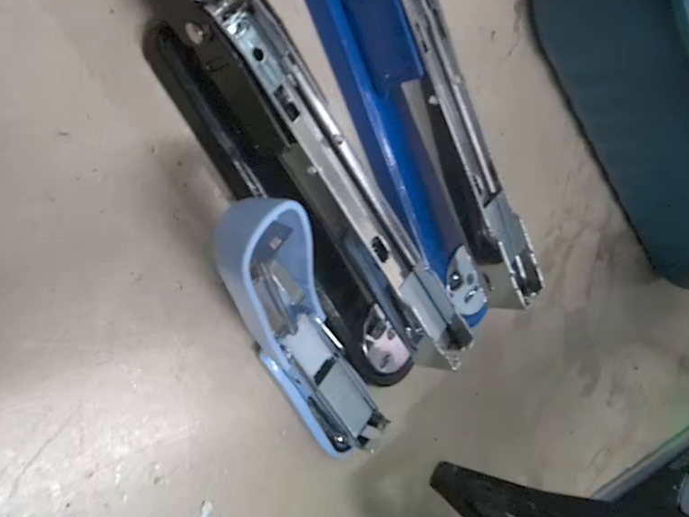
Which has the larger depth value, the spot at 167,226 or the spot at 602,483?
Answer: the spot at 602,483
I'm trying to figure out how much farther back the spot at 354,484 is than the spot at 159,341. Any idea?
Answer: 60 mm
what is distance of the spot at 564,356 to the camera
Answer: 340 mm
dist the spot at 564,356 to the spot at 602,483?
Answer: 82 mm
